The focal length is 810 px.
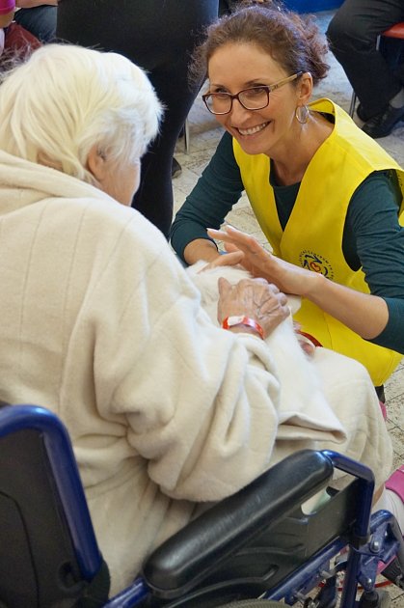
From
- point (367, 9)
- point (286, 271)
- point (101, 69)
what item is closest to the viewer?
point (101, 69)

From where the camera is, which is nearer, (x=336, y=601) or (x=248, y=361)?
(x=248, y=361)

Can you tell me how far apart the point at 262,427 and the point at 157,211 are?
1.46 meters

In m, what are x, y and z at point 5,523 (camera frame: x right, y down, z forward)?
(-0.26, 0.29, 1.09)

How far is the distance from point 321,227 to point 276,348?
19.9 inches

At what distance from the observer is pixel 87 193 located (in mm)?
1132

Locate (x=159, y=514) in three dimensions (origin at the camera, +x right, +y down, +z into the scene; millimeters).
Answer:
(-65, 322, 1241)

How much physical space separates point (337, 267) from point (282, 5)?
910 millimetres

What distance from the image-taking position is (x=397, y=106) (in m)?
4.18

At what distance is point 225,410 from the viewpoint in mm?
1138

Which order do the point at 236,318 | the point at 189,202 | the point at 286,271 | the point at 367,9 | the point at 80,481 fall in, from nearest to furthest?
the point at 80,481 → the point at 236,318 → the point at 286,271 → the point at 189,202 → the point at 367,9

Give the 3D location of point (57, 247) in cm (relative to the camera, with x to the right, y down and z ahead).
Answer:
(-19, -7, 107)

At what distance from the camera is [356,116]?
4.41m

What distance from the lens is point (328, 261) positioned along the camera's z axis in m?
1.96

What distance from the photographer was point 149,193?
249 cm

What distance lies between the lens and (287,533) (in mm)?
1278

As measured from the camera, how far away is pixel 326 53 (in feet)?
6.15

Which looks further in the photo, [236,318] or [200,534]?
[236,318]

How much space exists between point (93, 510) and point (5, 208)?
0.45 m

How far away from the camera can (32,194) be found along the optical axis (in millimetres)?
1103

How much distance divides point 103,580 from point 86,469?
152 mm

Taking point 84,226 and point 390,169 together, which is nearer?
point 84,226

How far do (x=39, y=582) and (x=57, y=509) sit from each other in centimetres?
17
